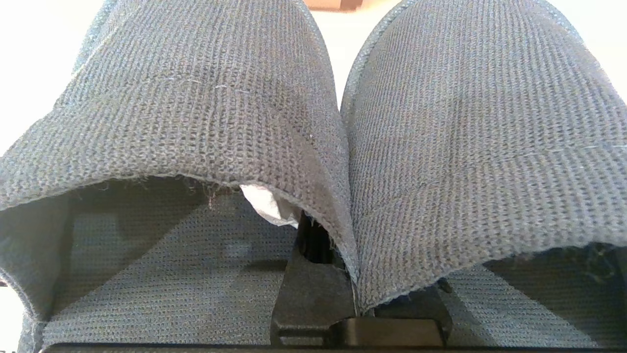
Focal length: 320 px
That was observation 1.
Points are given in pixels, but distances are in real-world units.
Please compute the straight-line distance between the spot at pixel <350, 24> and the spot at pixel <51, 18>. 545mm
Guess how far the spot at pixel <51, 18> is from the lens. 572mm
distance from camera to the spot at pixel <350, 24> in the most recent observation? 575mm
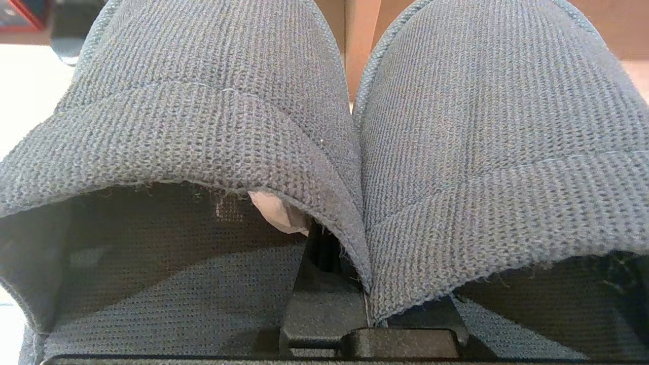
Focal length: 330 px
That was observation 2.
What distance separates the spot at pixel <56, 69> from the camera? 670mm
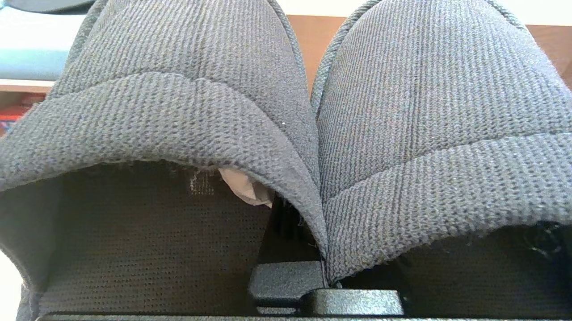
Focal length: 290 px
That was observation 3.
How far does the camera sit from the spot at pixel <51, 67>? 659mm
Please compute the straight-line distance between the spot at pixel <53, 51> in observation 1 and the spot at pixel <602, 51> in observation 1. 1003mm
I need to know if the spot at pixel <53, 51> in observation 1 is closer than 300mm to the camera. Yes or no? No
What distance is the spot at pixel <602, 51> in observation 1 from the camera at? 574mm
